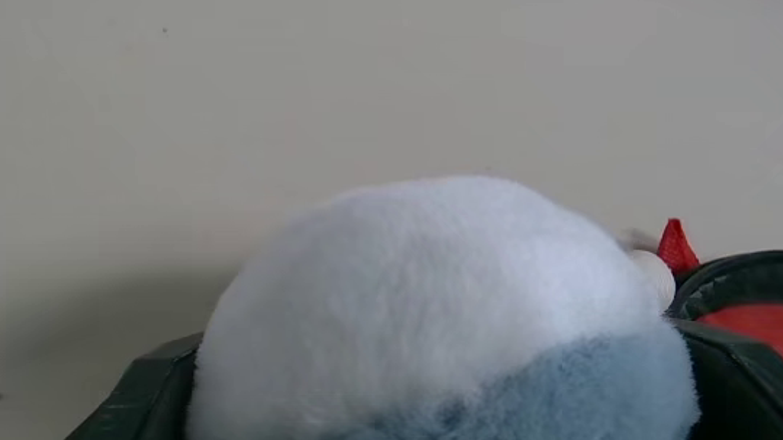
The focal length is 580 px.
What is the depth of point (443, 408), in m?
0.06
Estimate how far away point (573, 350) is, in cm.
6.6
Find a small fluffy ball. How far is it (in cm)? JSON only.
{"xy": [435, 392], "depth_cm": 6.2}
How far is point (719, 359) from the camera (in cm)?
7.4
